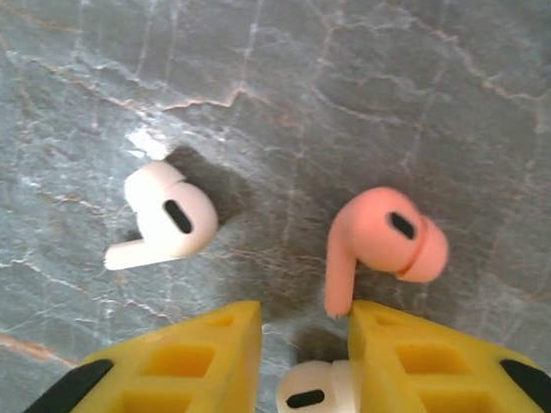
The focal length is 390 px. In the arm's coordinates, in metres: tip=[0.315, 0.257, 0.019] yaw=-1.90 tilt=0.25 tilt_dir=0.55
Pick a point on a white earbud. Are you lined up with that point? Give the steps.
White earbud: pixel (313, 396)
Going straight down, the gripper lands at: (306, 313)
Offset right in the image ≈ 0.003 m
Offset up in the image ≈ -0.018 m
Image right, in the arm's axes = (cos(yaw), sin(yaw)) = (cos(-1.90), sin(-1.90)) = (-0.323, -0.946)
Image up, in the arm's axes = (-sin(yaw), cos(yaw)) = (0.946, -0.323)
Move = offset right × image right + offset up × image up = 0.003 × (-0.323, -0.946) + (-0.018) × (0.946, -0.323) = (-0.018, 0.003) m
Goal = tip + move = (0.315, 0.257) + (-0.018, 0.003) = (0.297, 0.260) m
Length of the move = √((-0.018)² + 0.003²) = 0.018 m
Lined up (within 0.02 m)? 0.018 < 0.02, so yes
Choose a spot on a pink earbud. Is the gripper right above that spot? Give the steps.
Pink earbud: pixel (383, 242)
Going straight down, the gripper lands at: (306, 313)
Offset right in the image ≈ 0.017 m
Offset up in the image ≈ 0.026 m
Image right, in the arm's axes = (cos(yaw), sin(yaw)) = (cos(-1.90), sin(-1.90)) = (-0.323, -0.946)
Image up, in the arm's axes = (-sin(yaw), cos(yaw)) = (0.946, -0.323)
Move = offset right × image right + offset up × image up = 0.017 × (-0.323, -0.946) + 0.026 × (0.946, -0.323) = (0.019, -0.024) m
Goal = tip + move = (0.315, 0.257) + (0.019, -0.024) = (0.334, 0.233) m
Length of the move = √(0.019² + (-0.024)²) = 0.031 m
Lined up (within 0.02 m)? 0.031 ≥ 0.02, so no
